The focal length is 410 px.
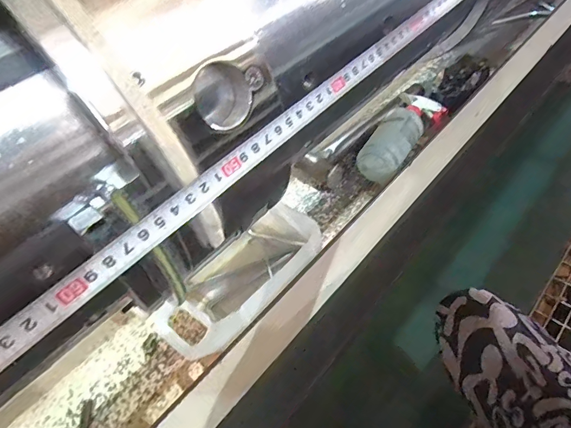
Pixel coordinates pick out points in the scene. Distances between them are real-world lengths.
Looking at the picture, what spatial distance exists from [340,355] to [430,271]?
34.5 cm

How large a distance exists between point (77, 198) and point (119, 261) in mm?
38

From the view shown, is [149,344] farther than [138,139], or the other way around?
[149,344]

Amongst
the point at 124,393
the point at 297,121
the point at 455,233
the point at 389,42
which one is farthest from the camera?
the point at 455,233

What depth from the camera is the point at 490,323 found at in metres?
0.561

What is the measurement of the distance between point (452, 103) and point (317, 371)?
1.976 feet

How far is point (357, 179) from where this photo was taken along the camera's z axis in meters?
0.671

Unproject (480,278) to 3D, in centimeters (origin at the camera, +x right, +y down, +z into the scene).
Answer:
(52.5, 17.3, 102.5)

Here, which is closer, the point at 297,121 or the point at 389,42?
the point at 297,121

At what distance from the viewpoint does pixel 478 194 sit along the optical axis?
106.4 centimetres

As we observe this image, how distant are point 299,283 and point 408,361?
455 millimetres

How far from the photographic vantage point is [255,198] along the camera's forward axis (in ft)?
1.957

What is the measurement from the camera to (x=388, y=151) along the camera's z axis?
61.4cm

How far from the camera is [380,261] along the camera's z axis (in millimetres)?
1018

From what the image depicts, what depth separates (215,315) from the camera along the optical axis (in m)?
0.551

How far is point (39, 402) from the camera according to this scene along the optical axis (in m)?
0.518

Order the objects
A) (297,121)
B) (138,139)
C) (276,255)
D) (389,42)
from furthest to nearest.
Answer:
(276,255)
(389,42)
(297,121)
(138,139)

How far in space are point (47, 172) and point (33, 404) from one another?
0.439m

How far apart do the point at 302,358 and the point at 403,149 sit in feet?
1.607

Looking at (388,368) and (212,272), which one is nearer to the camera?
(212,272)

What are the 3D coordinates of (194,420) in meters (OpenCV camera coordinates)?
(-0.101, 0.235, 0.469)

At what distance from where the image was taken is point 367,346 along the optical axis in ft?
2.898

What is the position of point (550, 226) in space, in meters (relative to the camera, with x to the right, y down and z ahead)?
(0.728, 0.034, 1.031)
